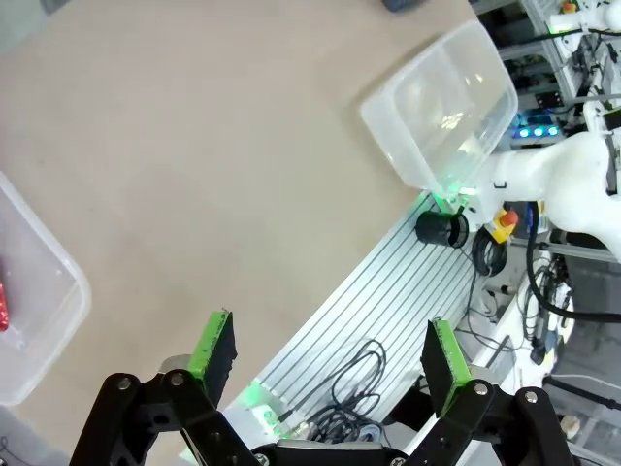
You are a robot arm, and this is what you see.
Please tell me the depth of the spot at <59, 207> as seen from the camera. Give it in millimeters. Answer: 362 millimeters
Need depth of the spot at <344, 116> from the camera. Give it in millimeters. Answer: 532 millimeters
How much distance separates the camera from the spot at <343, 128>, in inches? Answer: 21.0 inches
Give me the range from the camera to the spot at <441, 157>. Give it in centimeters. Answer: 63.8 centimeters
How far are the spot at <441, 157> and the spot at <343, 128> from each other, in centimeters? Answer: 22.5 centimeters
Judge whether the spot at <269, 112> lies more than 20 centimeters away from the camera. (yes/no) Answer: yes
